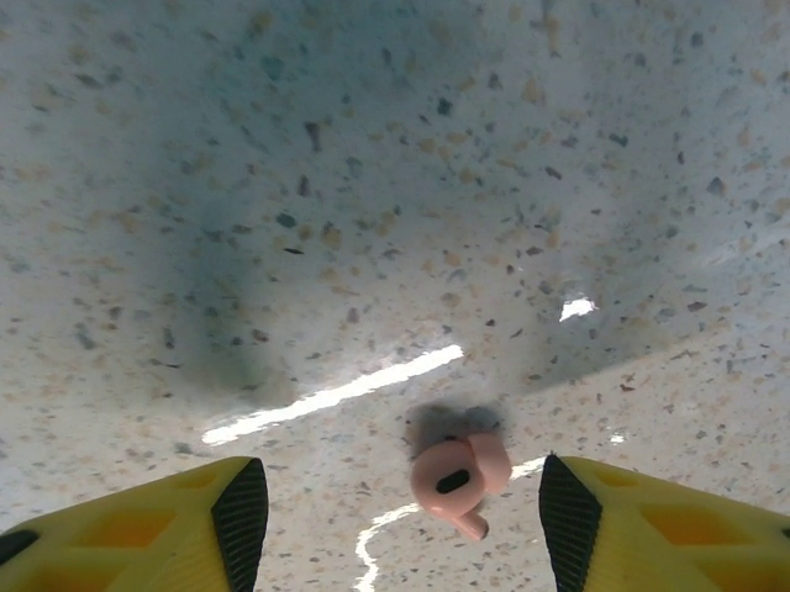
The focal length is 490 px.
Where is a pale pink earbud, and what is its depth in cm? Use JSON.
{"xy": [453, 471], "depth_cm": 10.0}
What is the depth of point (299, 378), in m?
0.101
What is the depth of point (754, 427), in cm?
11.3
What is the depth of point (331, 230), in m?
0.087
